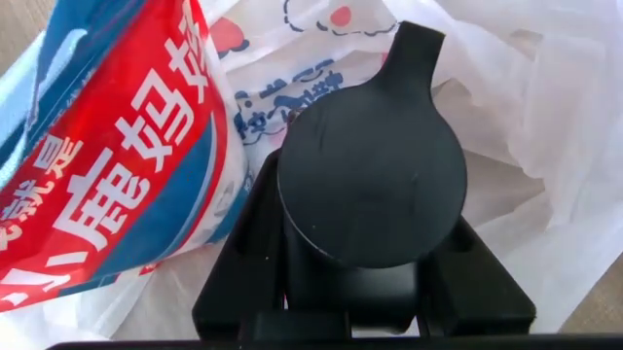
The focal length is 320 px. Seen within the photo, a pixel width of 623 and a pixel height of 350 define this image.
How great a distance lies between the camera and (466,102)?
0.720ft

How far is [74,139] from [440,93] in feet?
0.693

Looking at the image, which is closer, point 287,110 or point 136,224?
point 136,224

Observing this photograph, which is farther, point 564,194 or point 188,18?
point 564,194

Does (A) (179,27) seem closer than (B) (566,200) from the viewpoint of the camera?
Yes

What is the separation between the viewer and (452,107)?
0.222 meters

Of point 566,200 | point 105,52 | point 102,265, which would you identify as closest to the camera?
point 105,52

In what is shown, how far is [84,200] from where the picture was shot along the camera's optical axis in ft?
0.373

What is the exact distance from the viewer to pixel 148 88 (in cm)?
11.8

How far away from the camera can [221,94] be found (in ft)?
0.558

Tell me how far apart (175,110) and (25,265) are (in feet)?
0.246

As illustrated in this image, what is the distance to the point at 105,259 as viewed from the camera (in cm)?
13.8

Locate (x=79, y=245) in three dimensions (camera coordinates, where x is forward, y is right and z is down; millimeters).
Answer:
(121, -89, 28)

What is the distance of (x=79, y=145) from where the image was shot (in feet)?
0.341

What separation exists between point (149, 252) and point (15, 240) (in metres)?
0.066

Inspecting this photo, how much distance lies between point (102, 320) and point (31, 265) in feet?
0.362

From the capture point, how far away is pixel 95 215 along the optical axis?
121mm

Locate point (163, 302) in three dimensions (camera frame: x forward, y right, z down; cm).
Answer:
(20.7, -9.7, 8.6)

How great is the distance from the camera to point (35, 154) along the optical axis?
94mm

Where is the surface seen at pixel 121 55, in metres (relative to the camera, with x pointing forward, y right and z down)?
(0.104, -0.062, -0.038)

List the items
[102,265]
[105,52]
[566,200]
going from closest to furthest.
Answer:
1. [105,52]
2. [102,265]
3. [566,200]

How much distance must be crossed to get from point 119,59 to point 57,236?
0.066m

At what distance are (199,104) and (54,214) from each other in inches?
2.74
